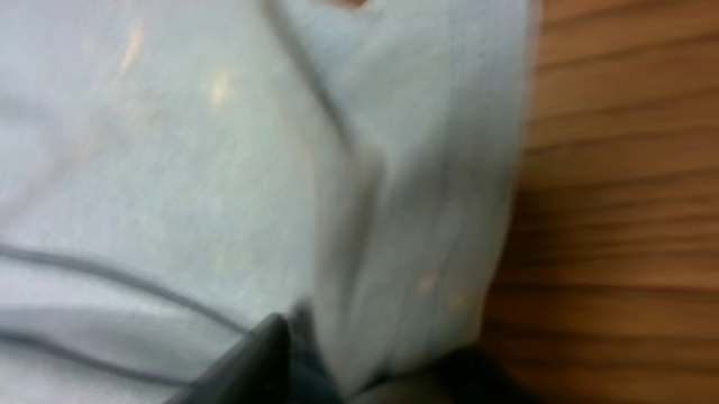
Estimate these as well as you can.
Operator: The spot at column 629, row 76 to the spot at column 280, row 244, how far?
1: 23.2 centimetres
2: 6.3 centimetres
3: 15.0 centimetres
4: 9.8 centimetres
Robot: 4: 9.8 centimetres
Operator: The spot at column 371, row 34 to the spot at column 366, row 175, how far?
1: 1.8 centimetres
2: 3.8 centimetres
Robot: 2: 3.8 centimetres
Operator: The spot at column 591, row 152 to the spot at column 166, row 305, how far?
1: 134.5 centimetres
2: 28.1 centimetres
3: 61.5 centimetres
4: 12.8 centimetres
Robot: 4: 12.8 centimetres
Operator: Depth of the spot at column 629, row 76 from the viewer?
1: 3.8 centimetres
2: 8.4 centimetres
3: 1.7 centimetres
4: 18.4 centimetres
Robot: 2: 8.4 centimetres
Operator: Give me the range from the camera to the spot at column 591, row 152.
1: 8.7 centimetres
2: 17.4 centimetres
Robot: 1: 8.7 centimetres
